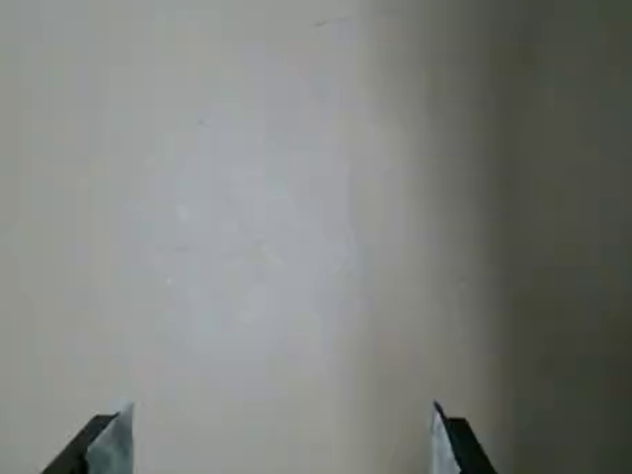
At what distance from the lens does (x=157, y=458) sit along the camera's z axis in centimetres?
53.5

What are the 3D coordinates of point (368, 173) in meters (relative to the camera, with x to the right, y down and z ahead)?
(0.042, -0.050, 0.429)

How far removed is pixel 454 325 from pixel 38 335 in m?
0.385

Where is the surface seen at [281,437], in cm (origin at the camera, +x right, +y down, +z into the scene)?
(-3.4, 19.3, 51.4)

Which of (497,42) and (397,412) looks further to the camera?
(397,412)

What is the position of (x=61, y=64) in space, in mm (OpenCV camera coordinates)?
(-200, -136, 424)

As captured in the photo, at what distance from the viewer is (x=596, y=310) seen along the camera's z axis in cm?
44.7

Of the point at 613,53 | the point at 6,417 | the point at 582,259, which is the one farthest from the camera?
the point at 6,417

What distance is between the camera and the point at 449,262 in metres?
0.445

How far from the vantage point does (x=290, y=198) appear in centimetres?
44.1

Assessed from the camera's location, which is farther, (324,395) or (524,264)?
(324,395)

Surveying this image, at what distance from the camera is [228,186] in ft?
1.453

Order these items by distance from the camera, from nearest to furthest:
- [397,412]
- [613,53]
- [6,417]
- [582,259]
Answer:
1. [613,53]
2. [582,259]
3. [397,412]
4. [6,417]

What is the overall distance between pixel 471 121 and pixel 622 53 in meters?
0.114

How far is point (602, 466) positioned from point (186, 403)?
0.392 metres

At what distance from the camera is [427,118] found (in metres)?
0.413

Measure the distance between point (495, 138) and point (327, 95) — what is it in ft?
0.434

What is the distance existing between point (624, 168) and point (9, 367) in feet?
1.882

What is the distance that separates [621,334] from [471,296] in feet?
0.429

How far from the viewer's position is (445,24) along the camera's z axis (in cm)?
39.3

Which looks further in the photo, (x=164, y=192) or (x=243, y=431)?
(x=243, y=431)

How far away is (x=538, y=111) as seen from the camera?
40.5cm

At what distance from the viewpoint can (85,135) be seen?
440mm
